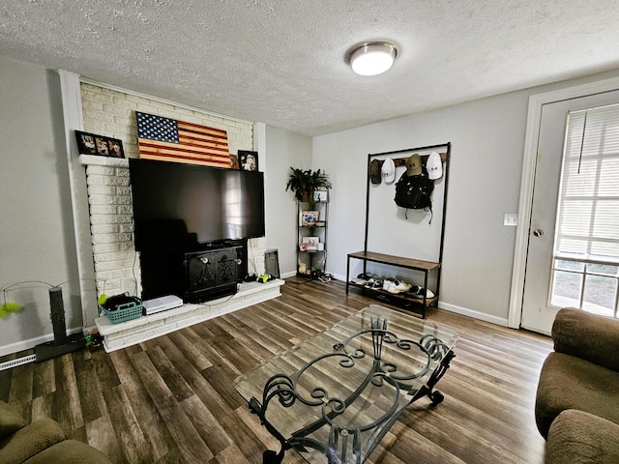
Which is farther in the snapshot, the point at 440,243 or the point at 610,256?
the point at 440,243

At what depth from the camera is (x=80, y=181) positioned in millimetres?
2211

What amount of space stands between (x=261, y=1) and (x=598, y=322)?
2.43m

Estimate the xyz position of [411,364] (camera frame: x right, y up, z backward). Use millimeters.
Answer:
(581, -757, -1446)

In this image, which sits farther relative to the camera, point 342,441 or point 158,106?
point 158,106

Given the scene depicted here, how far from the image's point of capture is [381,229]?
3.44 meters

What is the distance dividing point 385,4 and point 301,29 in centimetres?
50

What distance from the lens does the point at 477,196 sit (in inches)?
105

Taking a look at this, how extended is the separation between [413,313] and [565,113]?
226 centimetres

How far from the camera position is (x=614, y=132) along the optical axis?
1.97 meters

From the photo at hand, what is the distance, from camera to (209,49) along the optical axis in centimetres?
176

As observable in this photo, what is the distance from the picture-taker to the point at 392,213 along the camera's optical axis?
3.32m

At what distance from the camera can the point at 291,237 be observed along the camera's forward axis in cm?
410

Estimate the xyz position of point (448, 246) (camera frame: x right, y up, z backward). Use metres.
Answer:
(1.57, -0.16, -2.88)

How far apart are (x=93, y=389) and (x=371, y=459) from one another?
177 centimetres

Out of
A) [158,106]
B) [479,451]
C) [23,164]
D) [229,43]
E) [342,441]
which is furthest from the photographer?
[158,106]

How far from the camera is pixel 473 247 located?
2.71m

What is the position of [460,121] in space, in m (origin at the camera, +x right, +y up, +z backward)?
(1.61, 1.18, -2.70)

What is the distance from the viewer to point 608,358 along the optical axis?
1.22m

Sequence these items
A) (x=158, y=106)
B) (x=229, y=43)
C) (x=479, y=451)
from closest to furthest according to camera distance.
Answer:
1. (x=479, y=451)
2. (x=229, y=43)
3. (x=158, y=106)

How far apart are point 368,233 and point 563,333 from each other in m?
2.34

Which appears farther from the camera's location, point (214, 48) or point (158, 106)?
point (158, 106)

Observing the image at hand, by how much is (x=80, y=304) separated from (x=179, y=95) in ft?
7.17
